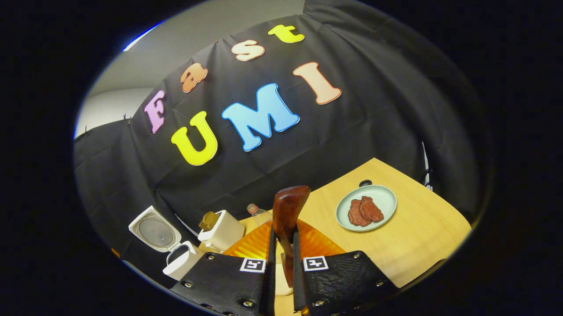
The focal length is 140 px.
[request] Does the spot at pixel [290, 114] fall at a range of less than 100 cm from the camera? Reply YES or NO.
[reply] YES
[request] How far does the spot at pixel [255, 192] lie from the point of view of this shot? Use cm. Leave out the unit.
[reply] 84.0
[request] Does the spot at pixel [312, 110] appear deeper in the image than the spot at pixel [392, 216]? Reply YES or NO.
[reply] YES
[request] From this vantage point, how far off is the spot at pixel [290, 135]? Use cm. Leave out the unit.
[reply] 73.8
